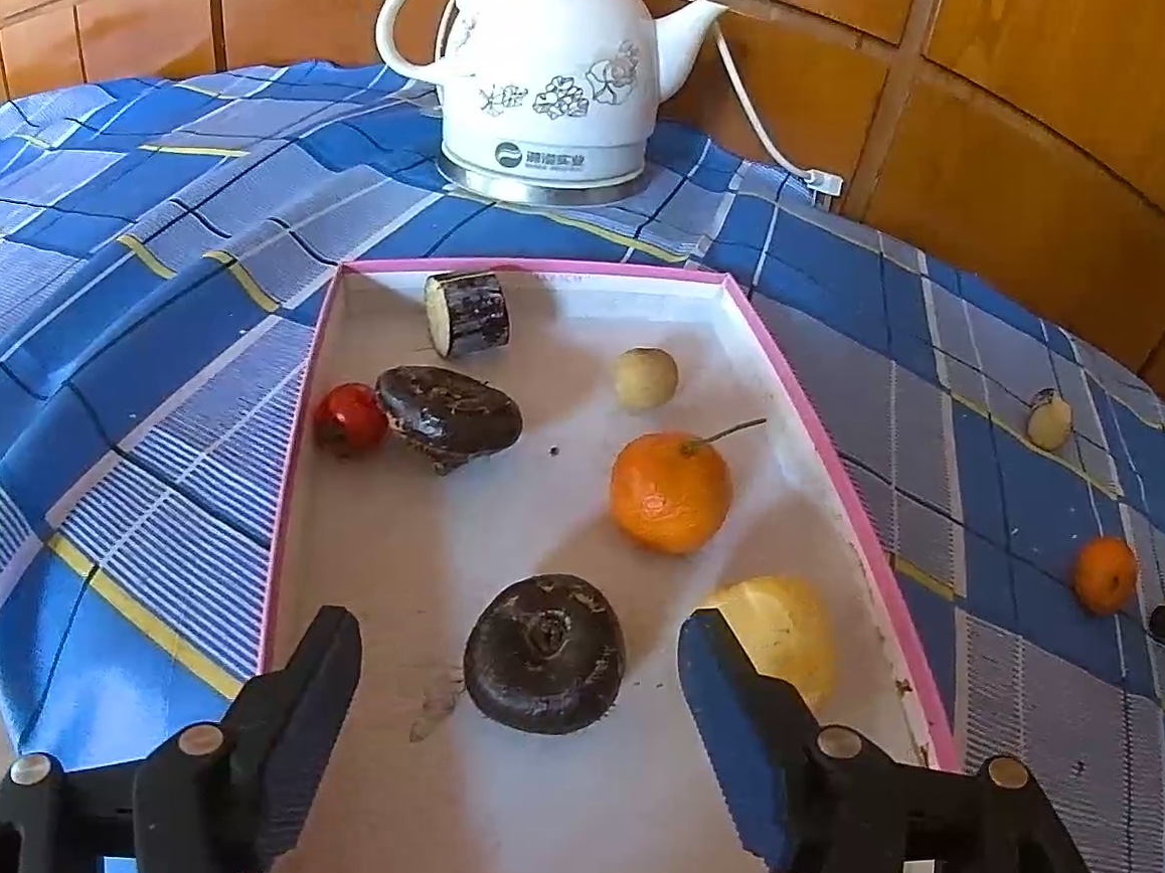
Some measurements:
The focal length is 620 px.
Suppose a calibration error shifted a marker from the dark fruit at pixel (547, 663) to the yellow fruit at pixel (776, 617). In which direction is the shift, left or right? right
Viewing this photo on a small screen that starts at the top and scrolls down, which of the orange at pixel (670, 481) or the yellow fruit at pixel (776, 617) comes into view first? the orange
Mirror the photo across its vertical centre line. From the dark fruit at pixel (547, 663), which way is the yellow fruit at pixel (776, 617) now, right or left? left
